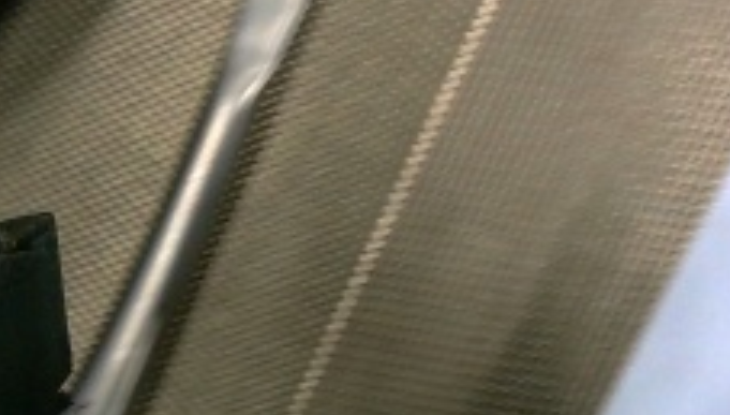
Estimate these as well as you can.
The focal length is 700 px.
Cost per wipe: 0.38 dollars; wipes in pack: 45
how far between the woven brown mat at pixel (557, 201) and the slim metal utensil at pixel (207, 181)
0.070 m
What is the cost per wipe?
0.38 dollars
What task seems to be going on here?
It can't be told for sure, but the gripper may be reaching for or putting down the slim metal object.
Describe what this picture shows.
A blurry close-up shows a slim, shiny metal object lying across a brownish woven surface with a pale stitched line, with a dark piece at the left edge and a pale blue area at the right.
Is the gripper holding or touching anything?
A dark part at the left edge is close to the slim metal object, but it isn't clear that it is holding or touching it.
